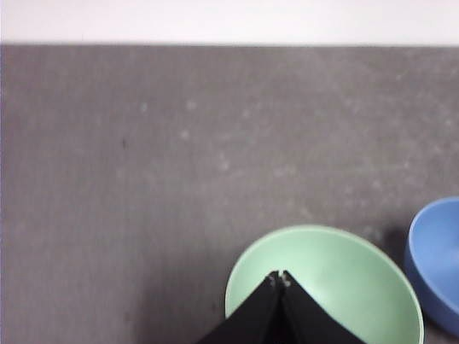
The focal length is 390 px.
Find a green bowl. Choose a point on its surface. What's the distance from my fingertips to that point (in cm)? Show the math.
Where the fingertips would meet: pixel (279, 283), depth: about 13.3 cm
Green bowl: pixel (347, 275), depth: about 35.6 cm
Ahead = object depth - fingertip depth = 35.6 - 13.3 = 22.3 cm
Right of the fingertips: about 6.3 cm
Down from the fingertips: about 3.7 cm
Distance = sqrt(ahead^2 + right^2 + down^2) = sqrt(22.3^2 + 6.3^2 + 3.7^2) = 23.5 cm
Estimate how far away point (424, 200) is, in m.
0.505
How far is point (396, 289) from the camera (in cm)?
32.2
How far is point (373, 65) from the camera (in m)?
0.767
